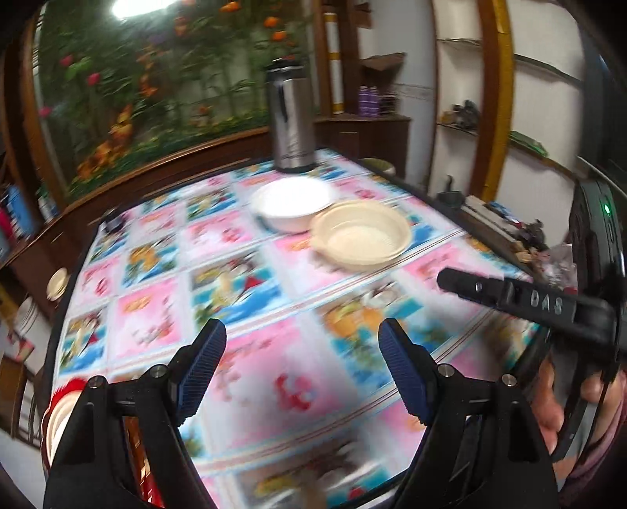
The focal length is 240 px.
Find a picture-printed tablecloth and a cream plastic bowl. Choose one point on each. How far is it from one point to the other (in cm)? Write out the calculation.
Picture-printed tablecloth: pixel (251, 298), depth ≈ 31.5 cm
Cream plastic bowl: pixel (361, 234), depth ≈ 39.5 cm
Difference across the image ≈ 19.0 cm
Depth difference = 39.5 − 31.5 = 8.0 cm
Straight-line distance = √(difference across the image² + depth difference²) = √(19.0² + 8.0²) = 20.6 cm
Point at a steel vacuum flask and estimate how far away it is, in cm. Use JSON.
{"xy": [289, 118], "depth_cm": 51.8}
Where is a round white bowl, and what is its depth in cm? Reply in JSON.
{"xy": [292, 204], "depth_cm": 46.1}
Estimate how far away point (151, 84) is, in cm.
85.3
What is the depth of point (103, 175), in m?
0.979
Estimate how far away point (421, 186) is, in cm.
164.4
